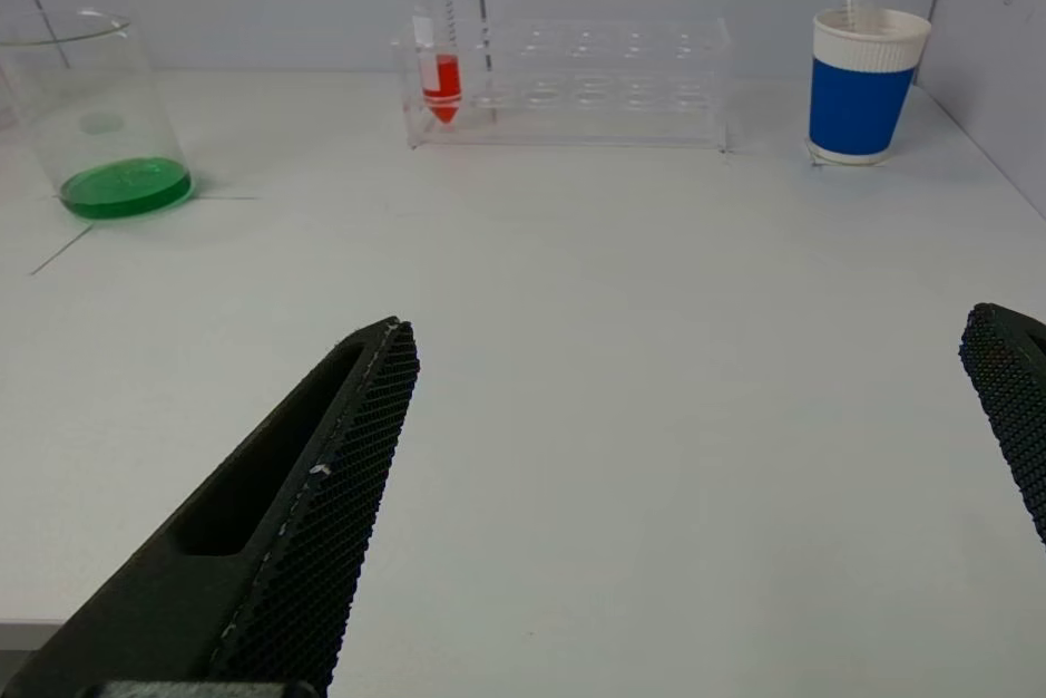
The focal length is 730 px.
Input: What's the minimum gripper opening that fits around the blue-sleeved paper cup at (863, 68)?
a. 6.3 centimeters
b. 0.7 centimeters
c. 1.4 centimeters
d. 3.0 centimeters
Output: a
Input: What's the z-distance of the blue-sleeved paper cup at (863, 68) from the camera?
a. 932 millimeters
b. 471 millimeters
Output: b
